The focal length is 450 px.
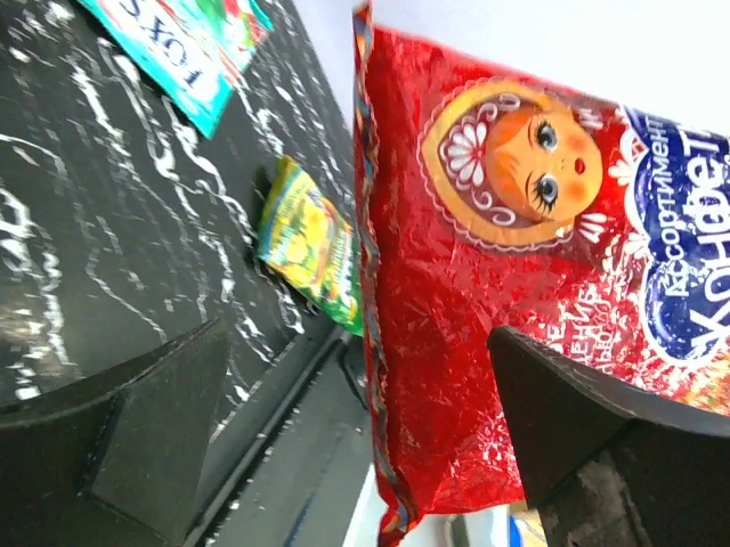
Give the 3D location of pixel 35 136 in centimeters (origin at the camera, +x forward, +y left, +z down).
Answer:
(24.6, 18.5, -7.9)

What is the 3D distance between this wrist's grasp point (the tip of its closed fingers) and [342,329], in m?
0.358

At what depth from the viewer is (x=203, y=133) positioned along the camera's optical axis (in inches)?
14.76

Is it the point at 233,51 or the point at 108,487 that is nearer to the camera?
the point at 108,487

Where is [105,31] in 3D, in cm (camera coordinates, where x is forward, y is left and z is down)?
(31.4, 18.6, -17.6)

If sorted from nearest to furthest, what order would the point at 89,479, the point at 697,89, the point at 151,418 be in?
the point at 89,479
the point at 151,418
the point at 697,89

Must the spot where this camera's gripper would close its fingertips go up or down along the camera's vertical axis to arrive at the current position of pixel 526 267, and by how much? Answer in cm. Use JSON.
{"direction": "up", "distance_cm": 2.3}

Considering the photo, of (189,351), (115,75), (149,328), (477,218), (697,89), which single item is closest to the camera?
(189,351)

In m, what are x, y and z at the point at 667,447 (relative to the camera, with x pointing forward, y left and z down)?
(0.065, -0.044, 0.025)

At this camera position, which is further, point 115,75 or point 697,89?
point 697,89

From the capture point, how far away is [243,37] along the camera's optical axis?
1.374ft

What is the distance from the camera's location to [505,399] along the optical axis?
134 millimetres

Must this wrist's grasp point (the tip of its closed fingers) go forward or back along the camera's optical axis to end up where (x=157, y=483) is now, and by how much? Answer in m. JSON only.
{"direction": "back", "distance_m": 0.052}

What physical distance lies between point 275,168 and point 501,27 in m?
0.431

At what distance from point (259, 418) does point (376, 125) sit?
0.861 ft

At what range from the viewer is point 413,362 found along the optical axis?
16.1 cm

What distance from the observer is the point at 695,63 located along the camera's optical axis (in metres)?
0.602

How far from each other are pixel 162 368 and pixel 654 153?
19.2 cm

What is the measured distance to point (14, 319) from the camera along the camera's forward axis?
20.9cm

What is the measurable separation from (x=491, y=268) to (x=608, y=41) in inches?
24.86

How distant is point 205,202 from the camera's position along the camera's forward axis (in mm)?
358

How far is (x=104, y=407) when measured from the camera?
0.253ft

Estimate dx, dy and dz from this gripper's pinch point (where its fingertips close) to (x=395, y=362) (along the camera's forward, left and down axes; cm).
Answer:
(1.2, -1.2, 1.2)

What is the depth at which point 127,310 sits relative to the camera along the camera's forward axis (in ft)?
0.868

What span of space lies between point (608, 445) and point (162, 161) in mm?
335

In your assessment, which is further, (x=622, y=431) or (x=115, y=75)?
(x=115, y=75)

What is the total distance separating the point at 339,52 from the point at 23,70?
1.804 feet
